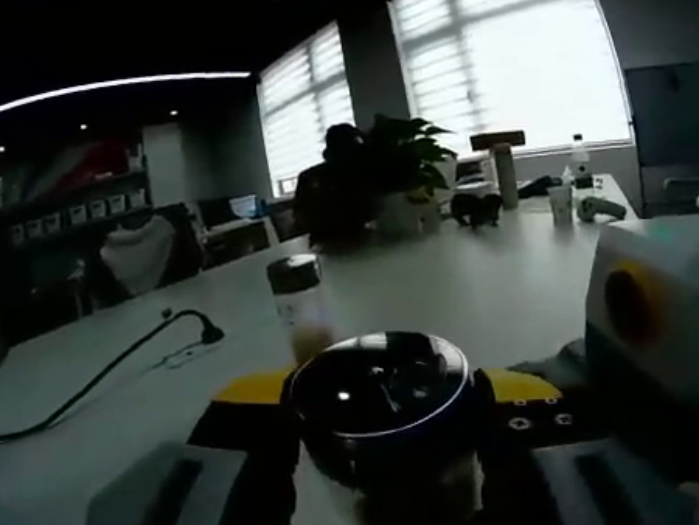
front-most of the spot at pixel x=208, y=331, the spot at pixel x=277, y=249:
The spot at pixel x=208, y=331
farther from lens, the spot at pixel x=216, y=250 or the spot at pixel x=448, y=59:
The spot at pixel x=216, y=250
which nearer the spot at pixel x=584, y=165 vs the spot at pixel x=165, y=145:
The spot at pixel x=584, y=165
